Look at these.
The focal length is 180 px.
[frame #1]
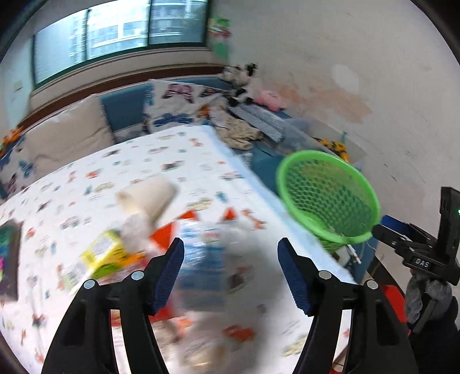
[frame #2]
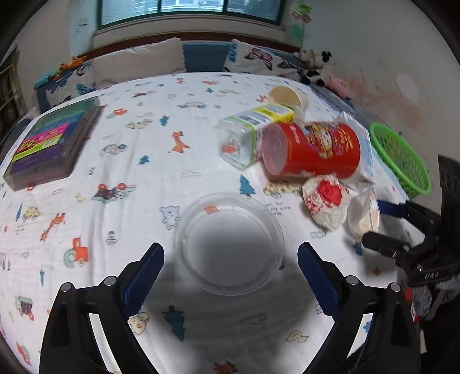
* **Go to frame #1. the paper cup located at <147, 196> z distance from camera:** 9.8 inches.
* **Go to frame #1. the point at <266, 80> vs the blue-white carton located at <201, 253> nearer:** The blue-white carton located at <201, 253>.
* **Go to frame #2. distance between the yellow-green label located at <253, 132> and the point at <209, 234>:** 4.4 inches.
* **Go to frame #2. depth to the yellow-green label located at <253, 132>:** 6.9 inches.
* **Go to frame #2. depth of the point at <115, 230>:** 5.8 inches.
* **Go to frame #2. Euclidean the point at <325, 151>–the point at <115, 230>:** 8.8 inches.
